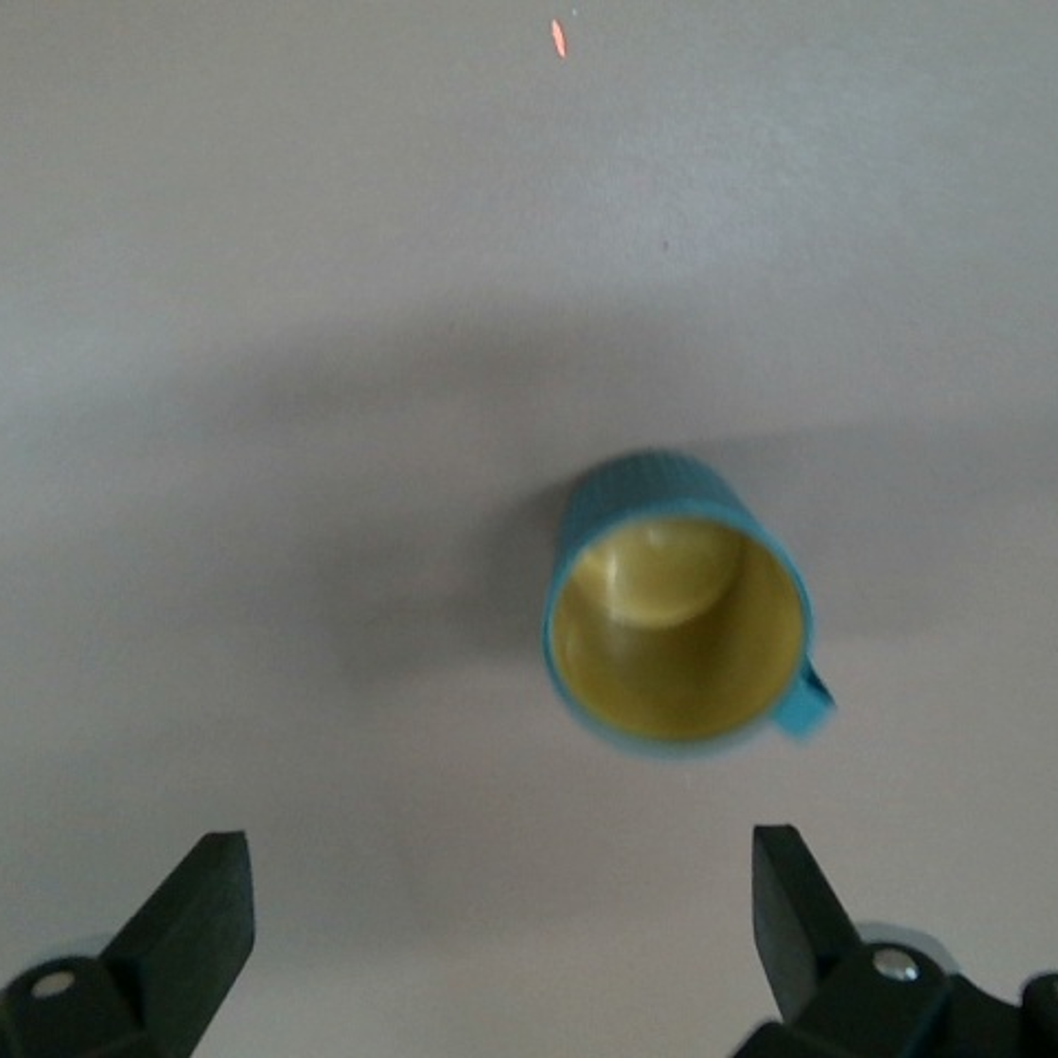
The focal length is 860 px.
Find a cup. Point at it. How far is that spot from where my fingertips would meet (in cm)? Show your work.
Where the fingertips would meet: pixel (502, 843), depth: about 16.4 cm
Cup: pixel (677, 611), depth: about 35.7 cm
Ahead = object depth - fingertip depth = 35.7 - 16.4 = 19.3 cm
Right of the fingertips: about 6.0 cm
Down from the fingertips: about -2.7 cm
Distance = sqrt(ahead^2 + right^2 + down^2) = sqrt(19.3^2 + 6.0^2 + (-2.7)^2) = 20.4 cm
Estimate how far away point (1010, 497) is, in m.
0.340
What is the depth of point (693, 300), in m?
0.323
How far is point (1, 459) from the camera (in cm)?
35.0
